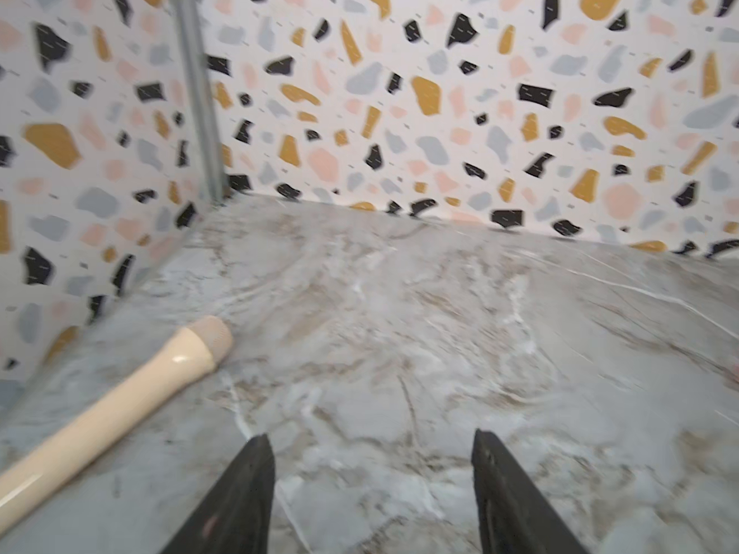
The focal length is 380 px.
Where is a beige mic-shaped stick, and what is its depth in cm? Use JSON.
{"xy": [198, 346], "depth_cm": 34.6}
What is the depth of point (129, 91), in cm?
49.5
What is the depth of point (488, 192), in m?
0.645
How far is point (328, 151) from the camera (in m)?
0.648
